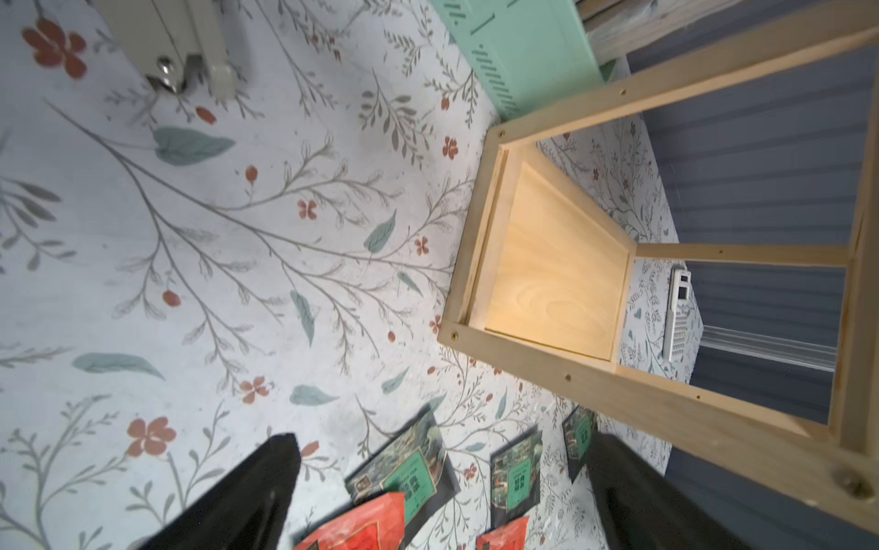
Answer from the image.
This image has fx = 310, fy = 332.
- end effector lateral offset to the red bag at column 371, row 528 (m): left by 0.050
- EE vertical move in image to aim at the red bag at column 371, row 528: down
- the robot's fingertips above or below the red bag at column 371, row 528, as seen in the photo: above
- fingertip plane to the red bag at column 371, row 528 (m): 0.061
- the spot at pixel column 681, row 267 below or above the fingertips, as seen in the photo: above
